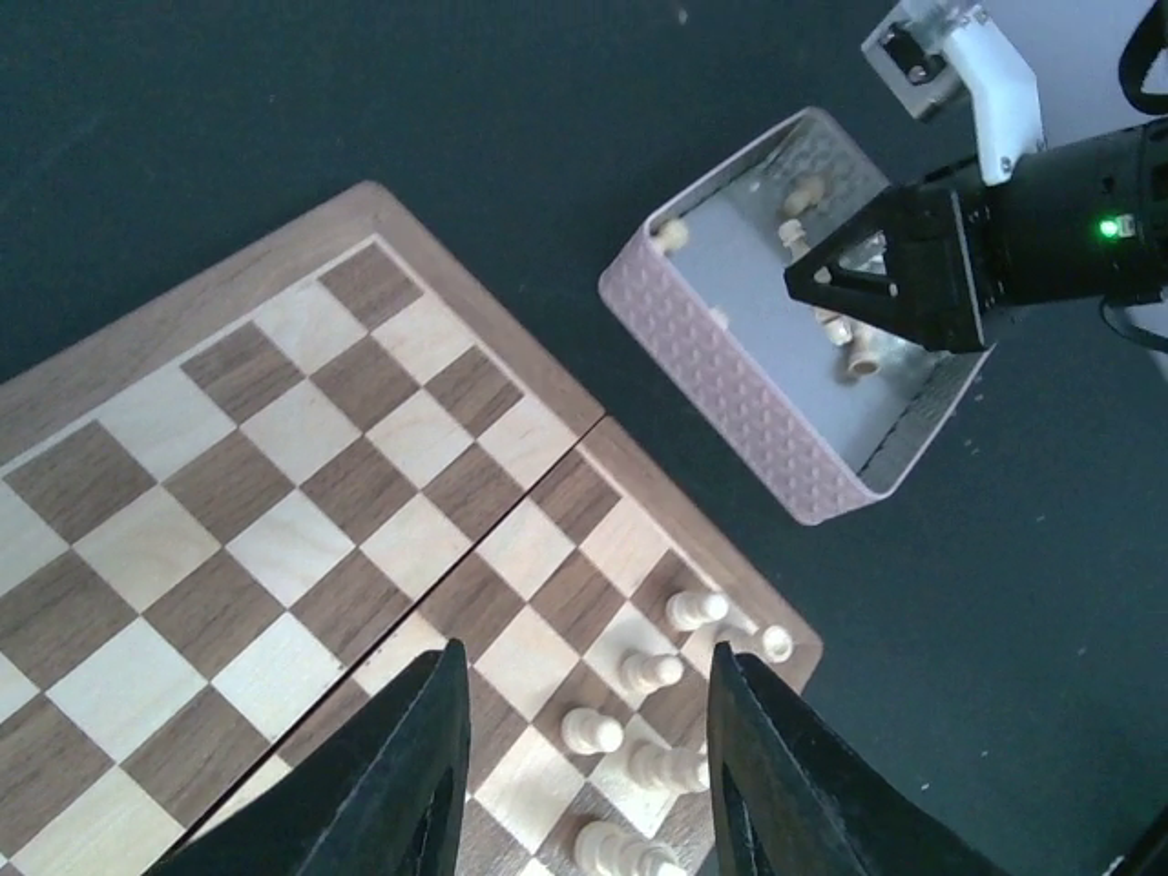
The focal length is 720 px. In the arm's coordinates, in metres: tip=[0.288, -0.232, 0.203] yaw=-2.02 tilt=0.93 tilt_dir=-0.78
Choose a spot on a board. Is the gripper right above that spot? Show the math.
Board: pixel (272, 473)
Where the gripper would land: (386, 727)
Gap right in the picture ~ -0.049 m
Gap up in the picture ~ 0.081 m
Picture right, in the arm's axes = (cos(yaw), sin(yaw)) = (cos(-2.02), sin(-2.02)) = (-0.434, -0.901)
Picture up, in the arm's axes = (-sin(yaw), cos(yaw)) = (0.901, -0.434)
Move = gap right * picture right + gap up * picture up = -0.049 * (-0.434, -0.901) + 0.081 * (0.901, -0.434) = (0.094, 0.009) m
Target = tip + move = (0.288, -0.232) + (0.094, 0.009) = (0.382, -0.223) m
Distance to move = sqrt(0.094**2 + 0.009**2) = 0.094 m
Lined up (within 0.02 m)? 0.094 >= 0.02, so no
